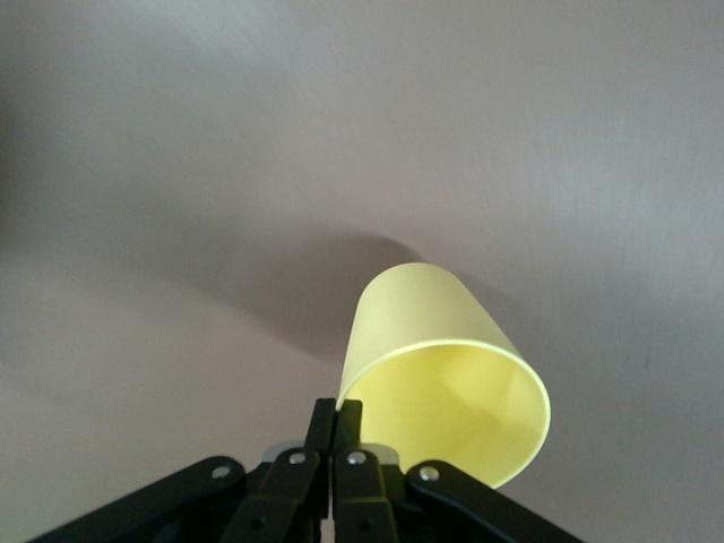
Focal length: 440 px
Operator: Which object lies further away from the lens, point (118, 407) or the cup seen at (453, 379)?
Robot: point (118, 407)
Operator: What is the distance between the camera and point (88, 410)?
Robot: 289mm
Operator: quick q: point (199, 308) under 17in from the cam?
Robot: yes
